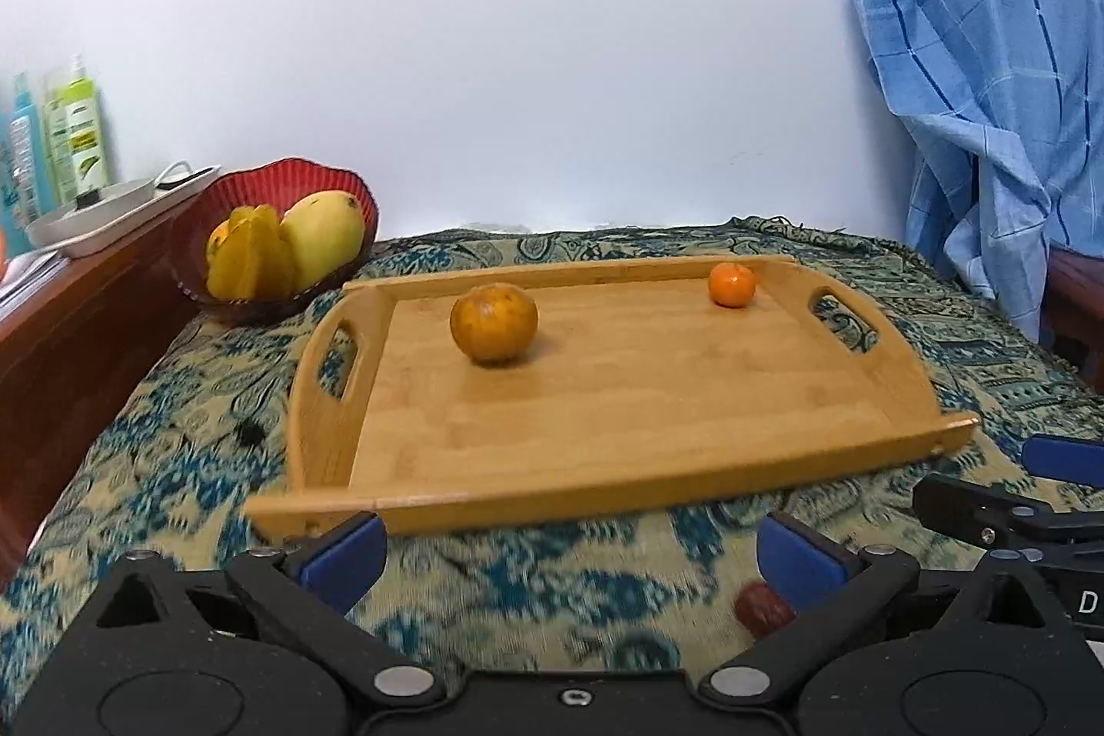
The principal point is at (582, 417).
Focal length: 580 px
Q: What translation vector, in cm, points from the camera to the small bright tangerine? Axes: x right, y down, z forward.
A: (11.7, -6.8, 41.4)
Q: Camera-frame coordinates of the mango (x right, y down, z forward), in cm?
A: (-21.9, -12.1, 45.5)
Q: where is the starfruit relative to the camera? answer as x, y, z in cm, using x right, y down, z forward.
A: (-26.9, -9.1, 41.7)
